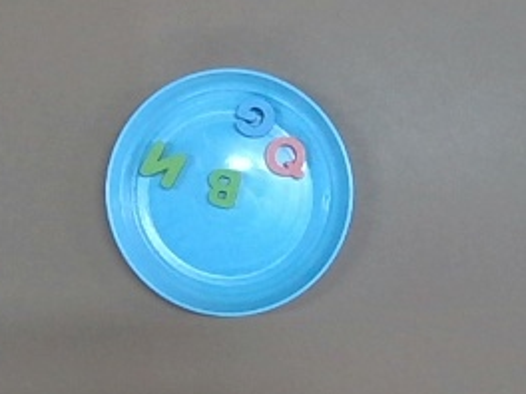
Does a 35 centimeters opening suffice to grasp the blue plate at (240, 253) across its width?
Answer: yes
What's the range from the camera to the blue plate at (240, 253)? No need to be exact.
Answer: 64 centimeters
